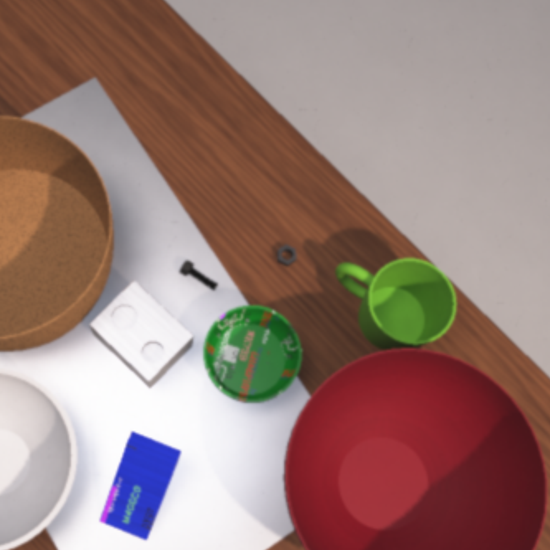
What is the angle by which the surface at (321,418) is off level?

about 54°

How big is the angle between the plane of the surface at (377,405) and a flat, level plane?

about 44°

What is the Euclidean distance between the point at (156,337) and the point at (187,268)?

about 80mm

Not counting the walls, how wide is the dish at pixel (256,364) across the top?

about 78mm

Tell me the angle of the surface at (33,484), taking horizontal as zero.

about 41°

